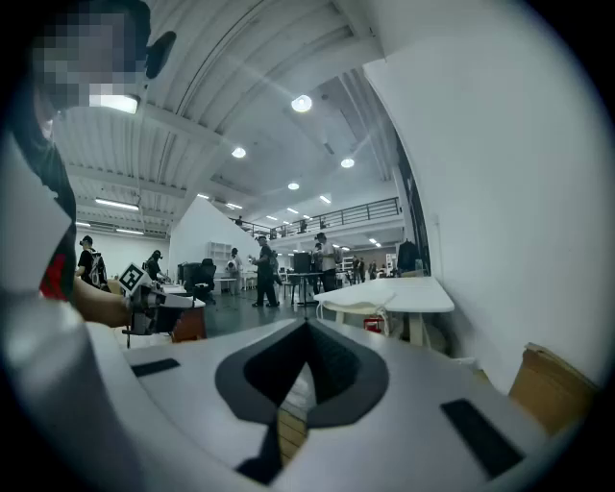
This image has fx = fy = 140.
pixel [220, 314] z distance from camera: 2.65 m
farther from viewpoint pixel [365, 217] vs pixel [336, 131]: Pixel [365, 217]
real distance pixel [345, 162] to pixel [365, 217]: 2.82 m
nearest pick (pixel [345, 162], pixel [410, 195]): Pixel [410, 195]
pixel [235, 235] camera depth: 6.30 m
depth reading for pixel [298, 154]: 6.05 m
